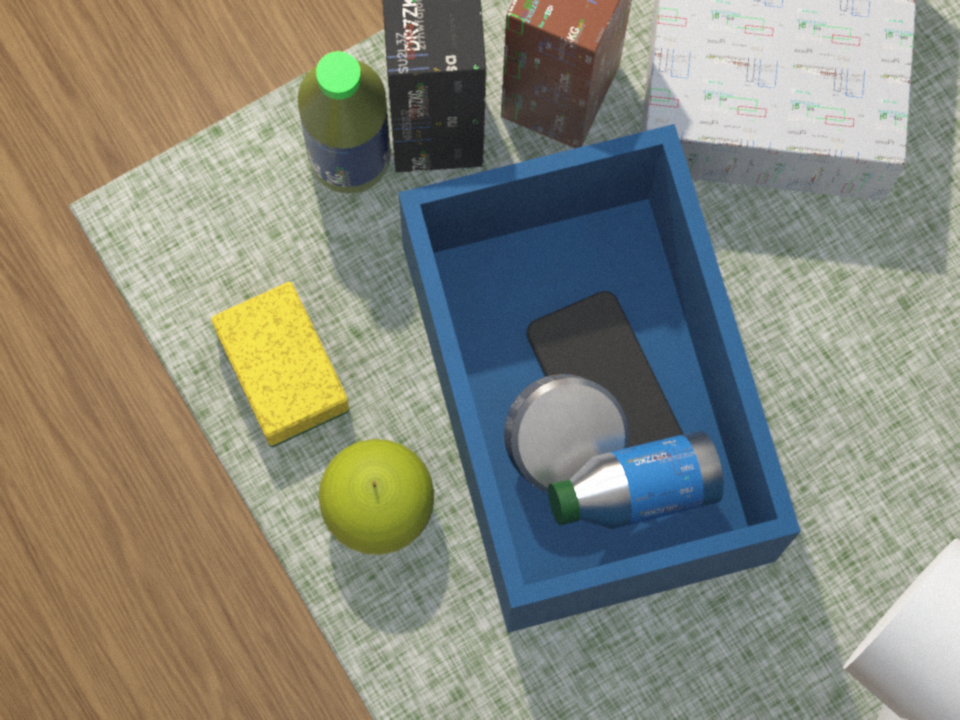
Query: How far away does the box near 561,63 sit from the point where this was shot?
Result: 1.50m.
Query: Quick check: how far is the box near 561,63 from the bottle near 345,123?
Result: 0.16m.
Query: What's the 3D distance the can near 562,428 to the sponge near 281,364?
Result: 0.21m.
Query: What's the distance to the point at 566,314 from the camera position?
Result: 1.59m.
